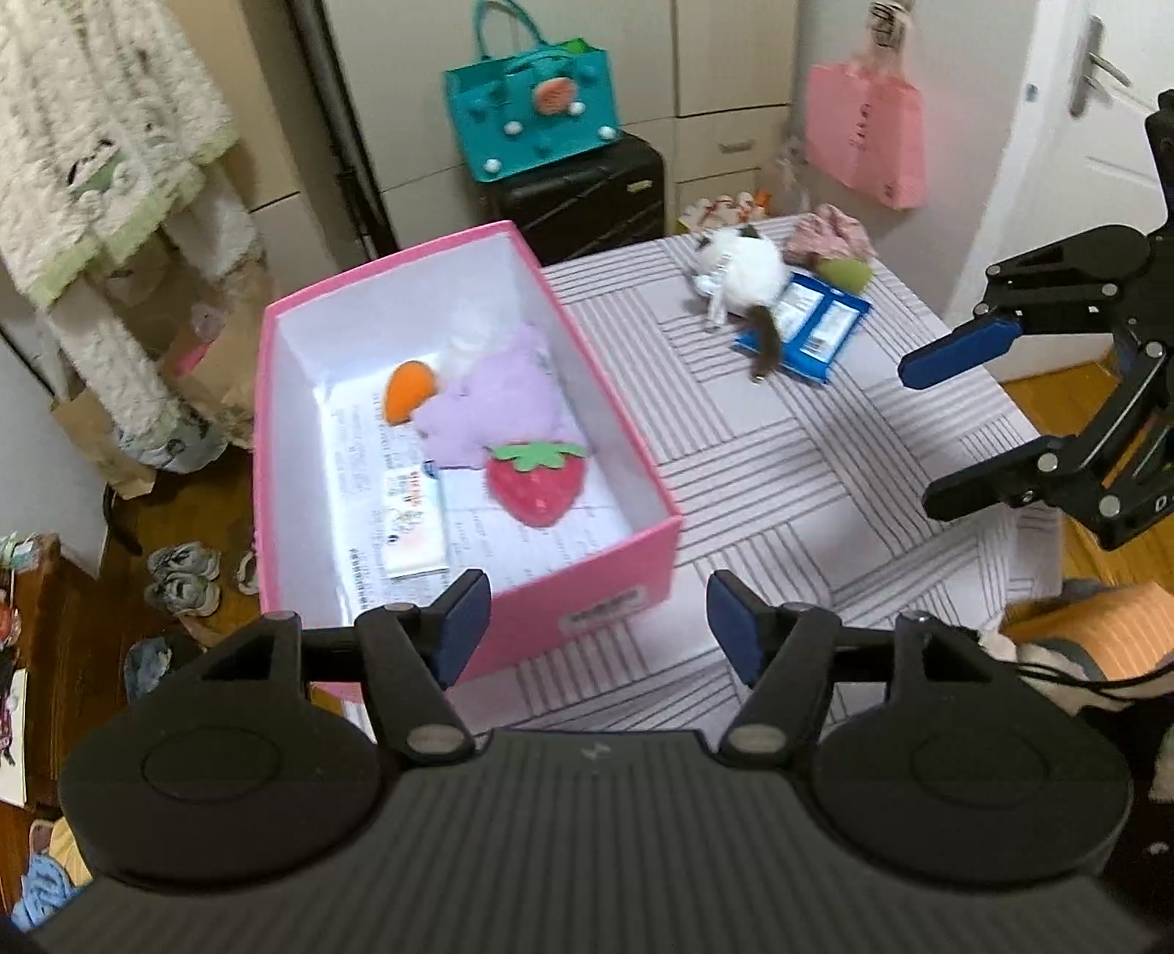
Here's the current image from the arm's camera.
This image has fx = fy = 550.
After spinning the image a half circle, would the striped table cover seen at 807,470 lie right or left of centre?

left

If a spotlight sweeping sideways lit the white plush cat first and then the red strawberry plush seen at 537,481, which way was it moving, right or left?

left

